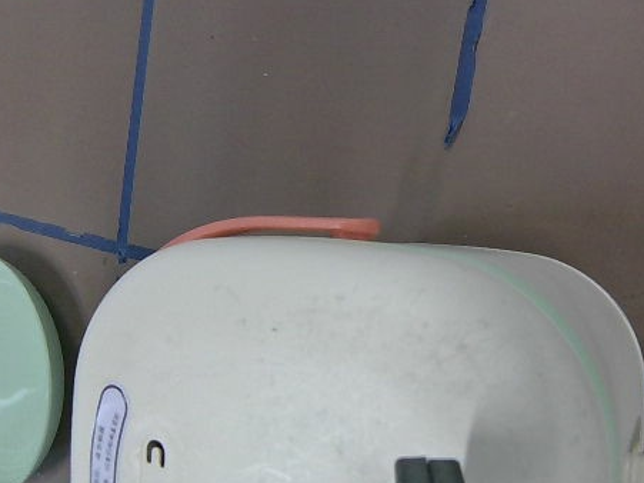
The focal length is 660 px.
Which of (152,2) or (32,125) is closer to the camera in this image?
(152,2)

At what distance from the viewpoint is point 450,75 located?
35.6 cm

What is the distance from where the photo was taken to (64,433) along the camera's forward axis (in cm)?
53.3

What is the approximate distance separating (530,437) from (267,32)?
33.1 centimetres

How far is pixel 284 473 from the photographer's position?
0.614 feet

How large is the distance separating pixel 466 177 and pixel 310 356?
7.78 inches

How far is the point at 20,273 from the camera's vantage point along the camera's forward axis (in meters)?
0.53

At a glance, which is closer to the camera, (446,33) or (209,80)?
(446,33)

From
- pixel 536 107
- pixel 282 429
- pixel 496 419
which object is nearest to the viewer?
pixel 496 419

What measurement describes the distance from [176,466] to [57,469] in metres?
0.39

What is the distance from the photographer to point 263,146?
1.398 ft

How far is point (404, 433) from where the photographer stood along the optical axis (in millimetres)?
169

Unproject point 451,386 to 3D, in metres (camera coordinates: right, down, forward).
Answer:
(0.033, 0.037, 0.165)

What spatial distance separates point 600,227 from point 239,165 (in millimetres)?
230

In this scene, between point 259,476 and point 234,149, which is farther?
point 234,149

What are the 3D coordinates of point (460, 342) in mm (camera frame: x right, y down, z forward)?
(35, 26, 166)

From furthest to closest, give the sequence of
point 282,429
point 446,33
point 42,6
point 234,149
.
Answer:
point 42,6 > point 234,149 > point 446,33 > point 282,429

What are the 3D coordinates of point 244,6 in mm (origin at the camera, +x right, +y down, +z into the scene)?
(-49, -151, 433)

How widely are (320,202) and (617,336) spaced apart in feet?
0.66

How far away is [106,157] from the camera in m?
0.51

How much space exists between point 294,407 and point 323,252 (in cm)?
4.6

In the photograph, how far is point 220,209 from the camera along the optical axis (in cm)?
44.5

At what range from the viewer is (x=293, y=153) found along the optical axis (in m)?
0.41
